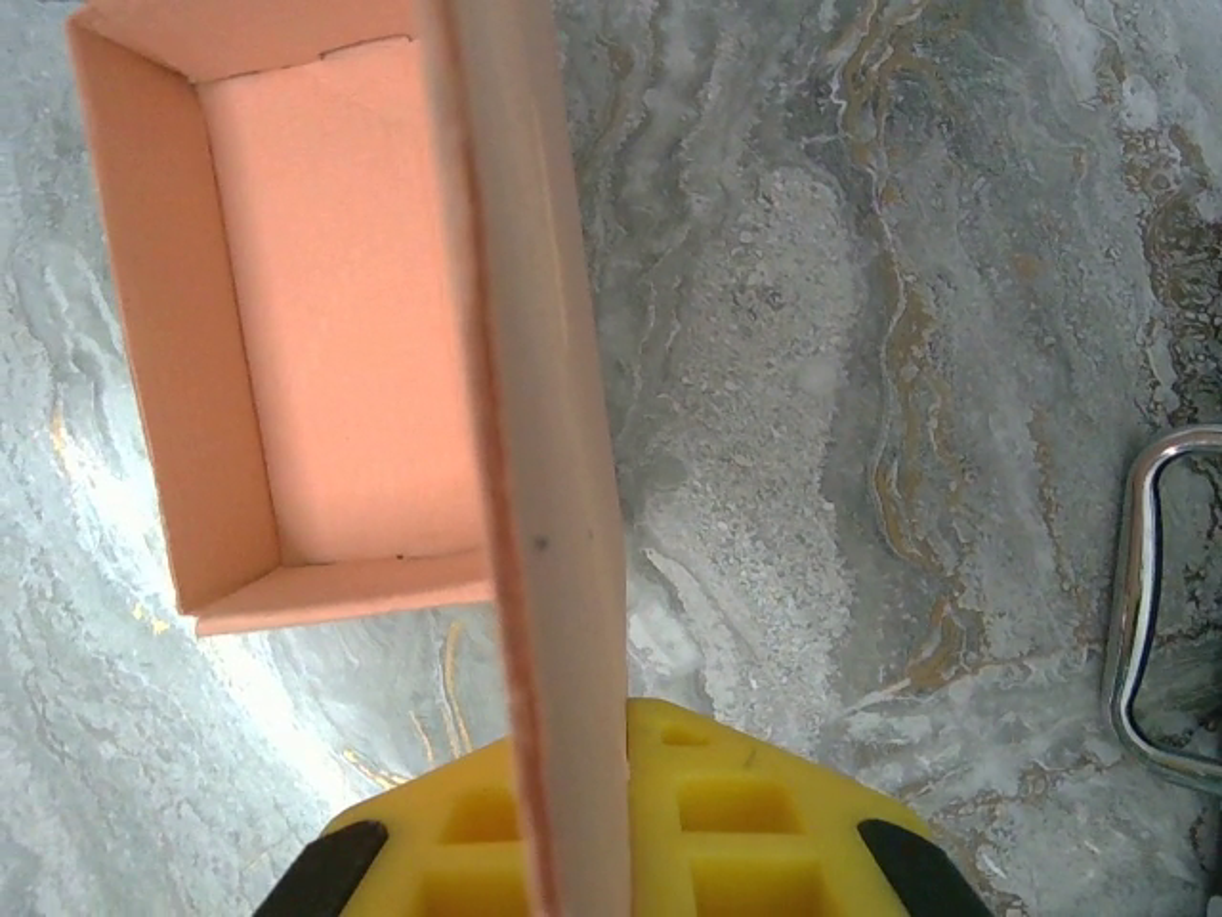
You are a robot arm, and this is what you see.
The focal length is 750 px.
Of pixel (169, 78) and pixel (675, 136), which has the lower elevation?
pixel (675, 136)
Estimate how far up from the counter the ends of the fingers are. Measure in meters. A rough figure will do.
0.13
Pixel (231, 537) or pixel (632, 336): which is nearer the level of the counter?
pixel (632, 336)
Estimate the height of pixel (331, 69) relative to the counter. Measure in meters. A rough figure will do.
0.02
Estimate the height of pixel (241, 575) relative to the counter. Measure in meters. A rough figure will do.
0.02
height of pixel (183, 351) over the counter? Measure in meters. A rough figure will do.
0.03
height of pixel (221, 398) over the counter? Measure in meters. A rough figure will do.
0.02
